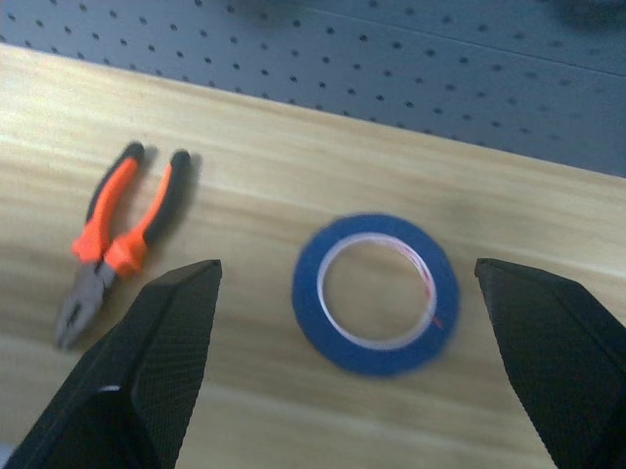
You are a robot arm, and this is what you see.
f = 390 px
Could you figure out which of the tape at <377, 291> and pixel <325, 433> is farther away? That's the tape at <377, 291>.
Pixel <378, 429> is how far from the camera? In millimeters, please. Around 216 mm.
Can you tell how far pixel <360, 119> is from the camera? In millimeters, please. Roughly 326 mm from the viewpoint.
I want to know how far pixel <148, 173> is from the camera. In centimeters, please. Depth: 28.8 cm.
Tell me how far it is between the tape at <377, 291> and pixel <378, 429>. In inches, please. Best guess: 3.2 in.
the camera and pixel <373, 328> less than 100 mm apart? no
